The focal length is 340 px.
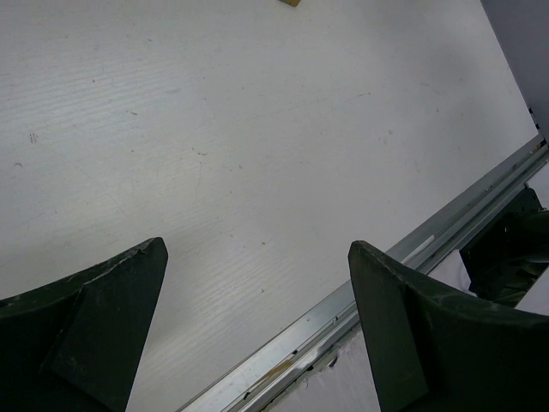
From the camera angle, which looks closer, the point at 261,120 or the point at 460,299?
the point at 460,299

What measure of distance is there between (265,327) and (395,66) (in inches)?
13.12

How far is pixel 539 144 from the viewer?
1.839ft

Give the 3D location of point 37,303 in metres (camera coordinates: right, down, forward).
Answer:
(-0.054, 0.022, 0.077)

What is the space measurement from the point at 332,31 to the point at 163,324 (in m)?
0.331

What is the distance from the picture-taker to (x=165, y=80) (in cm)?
26.2

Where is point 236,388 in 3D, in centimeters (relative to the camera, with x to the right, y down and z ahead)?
(-2.4, 13.3, 24.8)

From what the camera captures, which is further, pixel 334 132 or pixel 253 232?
pixel 334 132

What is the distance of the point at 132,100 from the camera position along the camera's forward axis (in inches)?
9.75

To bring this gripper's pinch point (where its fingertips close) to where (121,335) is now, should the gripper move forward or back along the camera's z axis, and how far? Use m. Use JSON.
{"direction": "back", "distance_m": 0.042}

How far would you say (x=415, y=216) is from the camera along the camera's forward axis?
1.209 ft

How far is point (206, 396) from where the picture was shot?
0.775 ft

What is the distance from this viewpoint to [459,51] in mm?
470

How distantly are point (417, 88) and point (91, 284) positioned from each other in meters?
0.428

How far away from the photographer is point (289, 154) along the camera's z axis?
1.000ft

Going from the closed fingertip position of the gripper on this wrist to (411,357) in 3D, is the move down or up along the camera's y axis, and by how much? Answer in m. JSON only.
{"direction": "down", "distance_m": 0.021}

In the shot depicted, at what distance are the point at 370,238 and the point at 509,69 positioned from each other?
1.408 feet

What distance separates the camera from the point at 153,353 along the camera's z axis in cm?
22.4

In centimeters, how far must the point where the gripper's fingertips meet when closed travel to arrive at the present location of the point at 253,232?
12.5

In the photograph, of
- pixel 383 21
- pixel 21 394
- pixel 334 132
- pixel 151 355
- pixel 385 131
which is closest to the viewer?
pixel 21 394

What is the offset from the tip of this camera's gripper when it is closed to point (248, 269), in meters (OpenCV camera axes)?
(-0.010, 0.031, 0.117)

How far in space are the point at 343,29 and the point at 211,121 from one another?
0.667 feet

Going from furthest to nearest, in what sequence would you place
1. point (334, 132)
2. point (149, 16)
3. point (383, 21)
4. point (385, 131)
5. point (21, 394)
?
point (383, 21) > point (385, 131) > point (334, 132) > point (149, 16) > point (21, 394)

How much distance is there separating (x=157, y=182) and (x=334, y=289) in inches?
6.98

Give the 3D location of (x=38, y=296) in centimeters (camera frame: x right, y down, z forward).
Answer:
(-5.7, 2.2, 8.3)

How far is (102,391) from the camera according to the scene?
96mm
